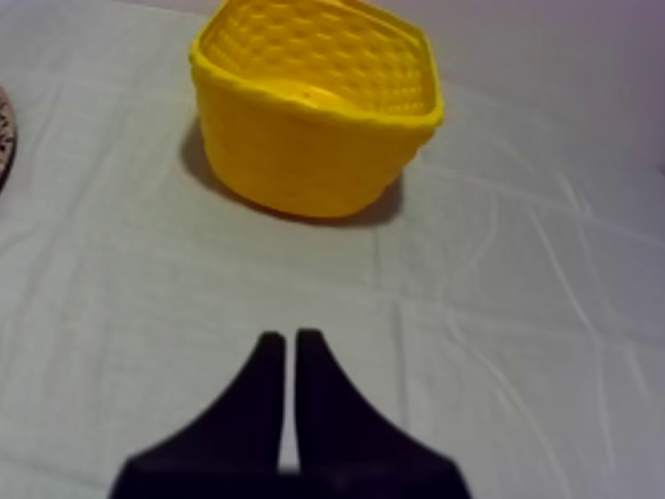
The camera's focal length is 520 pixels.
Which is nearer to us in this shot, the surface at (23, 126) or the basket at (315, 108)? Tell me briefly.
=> The basket at (315, 108) is nearer the lens.
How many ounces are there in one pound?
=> There are 16 ounces in one pound.
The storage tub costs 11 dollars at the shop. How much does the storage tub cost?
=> 11 dollars
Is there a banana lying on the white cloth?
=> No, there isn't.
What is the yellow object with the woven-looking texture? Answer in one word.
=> Basket
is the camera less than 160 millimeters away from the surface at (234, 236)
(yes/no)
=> No
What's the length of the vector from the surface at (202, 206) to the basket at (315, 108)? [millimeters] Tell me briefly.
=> Estimated: 114 millimeters.
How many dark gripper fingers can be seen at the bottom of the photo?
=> Two gripper fingers can be seen.
